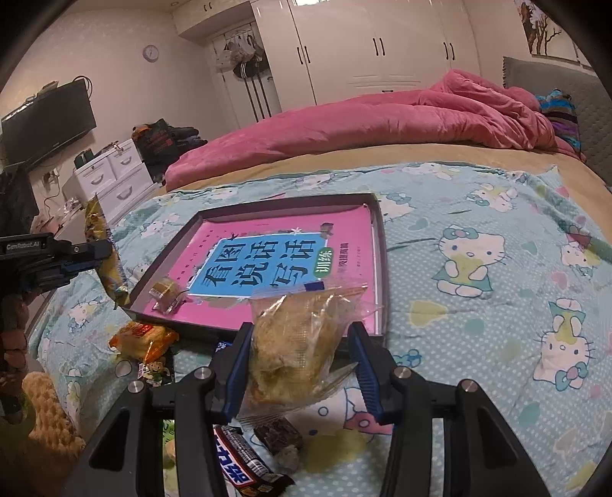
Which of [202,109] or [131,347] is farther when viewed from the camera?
[202,109]

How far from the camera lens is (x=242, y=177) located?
0.556 m

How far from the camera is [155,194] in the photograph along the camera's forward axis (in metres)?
0.747

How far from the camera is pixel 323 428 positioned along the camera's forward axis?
0.140 metres

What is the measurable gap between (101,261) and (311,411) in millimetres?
229

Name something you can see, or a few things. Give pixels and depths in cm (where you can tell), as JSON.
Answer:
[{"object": "rumpled pink quilt", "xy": [363, 118], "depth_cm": 56.8}, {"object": "orange packet", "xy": [143, 340], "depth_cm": 18.8}, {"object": "pink book", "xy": [275, 267], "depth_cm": 27.6}, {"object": "dark shallow tray", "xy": [376, 229]}, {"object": "small gold-wrapped sweet", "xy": [166, 292], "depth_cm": 24.3}, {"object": "cartoon-cat bedsheet", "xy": [478, 267], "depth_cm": 20.3}]

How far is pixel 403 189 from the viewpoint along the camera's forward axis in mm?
354

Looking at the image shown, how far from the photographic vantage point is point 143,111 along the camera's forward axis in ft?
4.668

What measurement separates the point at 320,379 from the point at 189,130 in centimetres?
248.7

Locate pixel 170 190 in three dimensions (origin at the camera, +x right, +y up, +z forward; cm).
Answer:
(-46.3, 26.7, 68.9)

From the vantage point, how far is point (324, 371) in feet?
0.284

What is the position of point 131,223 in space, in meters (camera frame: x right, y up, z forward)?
(-0.468, 0.119, 0.503)

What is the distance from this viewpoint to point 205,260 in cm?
32.0

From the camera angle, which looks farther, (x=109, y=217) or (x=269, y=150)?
(x=109, y=217)

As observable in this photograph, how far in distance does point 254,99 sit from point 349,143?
9.871ft

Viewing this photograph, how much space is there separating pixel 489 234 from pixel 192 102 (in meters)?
3.091

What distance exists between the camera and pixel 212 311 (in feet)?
0.798

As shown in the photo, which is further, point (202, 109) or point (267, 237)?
point (202, 109)
